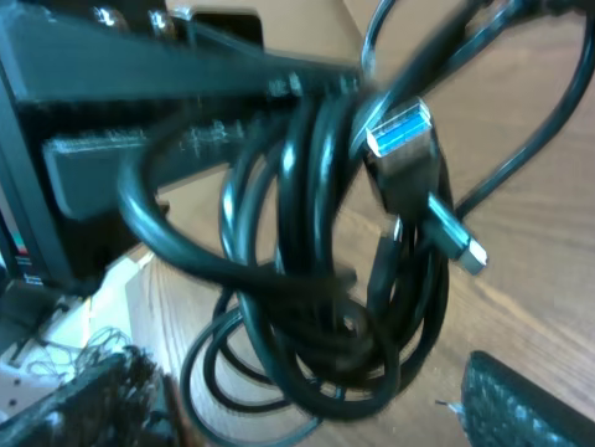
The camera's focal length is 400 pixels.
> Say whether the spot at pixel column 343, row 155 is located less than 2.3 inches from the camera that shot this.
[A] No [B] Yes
[A]
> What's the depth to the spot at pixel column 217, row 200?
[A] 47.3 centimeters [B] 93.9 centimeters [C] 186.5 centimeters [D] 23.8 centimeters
[B]
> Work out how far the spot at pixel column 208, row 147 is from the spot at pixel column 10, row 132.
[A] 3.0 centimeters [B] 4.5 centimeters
[B]
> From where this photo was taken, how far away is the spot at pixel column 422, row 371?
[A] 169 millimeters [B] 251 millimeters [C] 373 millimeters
[C]
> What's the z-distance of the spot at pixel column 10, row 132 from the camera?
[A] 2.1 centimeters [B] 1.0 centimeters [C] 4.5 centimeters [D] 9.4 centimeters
[D]
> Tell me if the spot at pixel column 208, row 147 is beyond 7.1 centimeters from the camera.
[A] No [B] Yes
[B]
